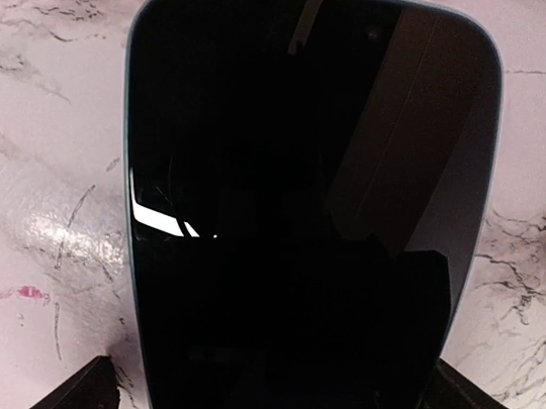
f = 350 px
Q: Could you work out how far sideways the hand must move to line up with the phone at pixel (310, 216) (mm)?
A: 11 right
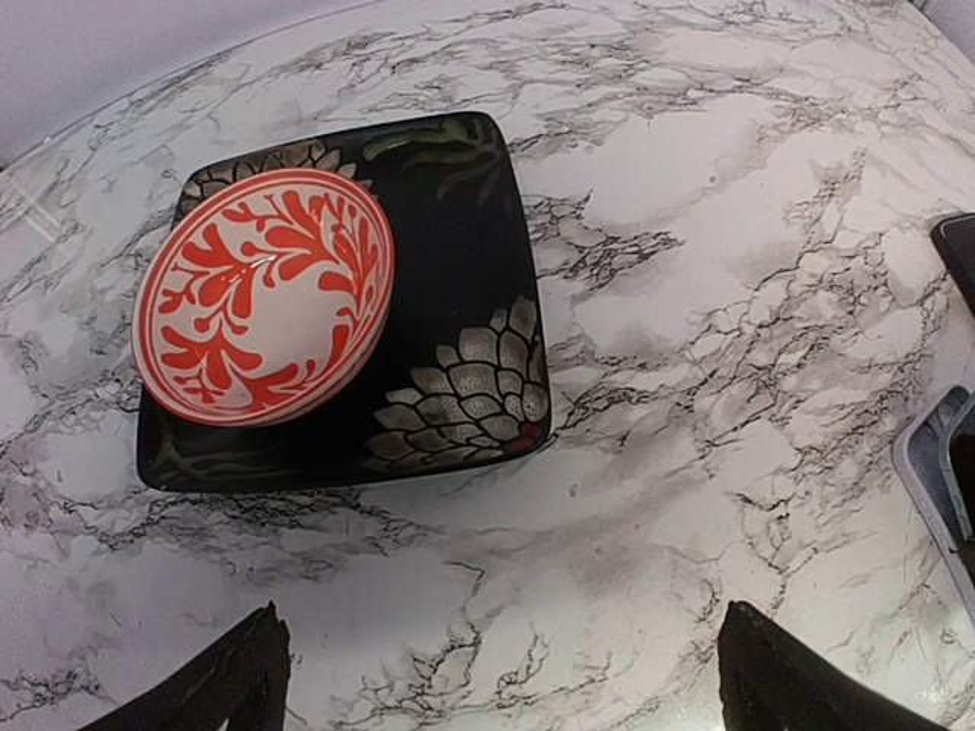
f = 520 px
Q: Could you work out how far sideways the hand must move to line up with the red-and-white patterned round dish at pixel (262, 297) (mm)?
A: 112 left
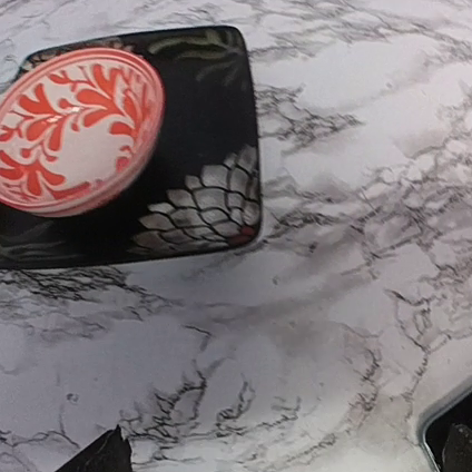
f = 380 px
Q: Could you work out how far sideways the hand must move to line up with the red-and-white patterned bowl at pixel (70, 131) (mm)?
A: 143 left
